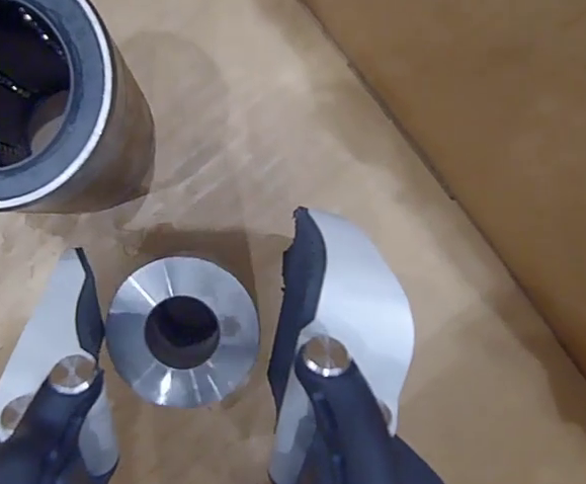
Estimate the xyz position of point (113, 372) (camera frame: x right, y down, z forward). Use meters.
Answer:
(-0.062, 0.044, 0.156)

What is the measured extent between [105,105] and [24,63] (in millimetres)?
49

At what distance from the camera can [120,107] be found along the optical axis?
3.74 inches

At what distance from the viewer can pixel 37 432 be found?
68 millimetres

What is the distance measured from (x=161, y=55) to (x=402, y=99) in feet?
0.26

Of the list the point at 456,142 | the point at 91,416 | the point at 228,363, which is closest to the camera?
the point at 91,416

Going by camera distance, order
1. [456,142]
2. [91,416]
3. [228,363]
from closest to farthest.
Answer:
[91,416]
[228,363]
[456,142]

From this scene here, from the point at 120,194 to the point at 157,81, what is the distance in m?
0.04

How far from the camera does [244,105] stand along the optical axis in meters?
0.16

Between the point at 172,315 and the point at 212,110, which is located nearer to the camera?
the point at 172,315

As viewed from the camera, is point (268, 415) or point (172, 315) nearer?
point (172, 315)

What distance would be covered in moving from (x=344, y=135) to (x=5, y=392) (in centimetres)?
12.6

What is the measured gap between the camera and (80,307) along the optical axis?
92 mm

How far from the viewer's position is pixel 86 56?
87 millimetres

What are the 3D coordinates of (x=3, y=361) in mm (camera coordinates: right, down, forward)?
(-101, 42, 151)

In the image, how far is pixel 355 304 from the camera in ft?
0.29

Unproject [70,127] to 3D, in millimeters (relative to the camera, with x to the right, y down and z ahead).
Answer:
(-43, -22, 87)

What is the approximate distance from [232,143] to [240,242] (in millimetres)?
33

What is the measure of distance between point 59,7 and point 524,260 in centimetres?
14.7

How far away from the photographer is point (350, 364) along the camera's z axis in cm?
7.9

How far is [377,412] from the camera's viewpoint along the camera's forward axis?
0.07 meters

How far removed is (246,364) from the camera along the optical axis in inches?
4.42

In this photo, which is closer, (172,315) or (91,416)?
(91,416)
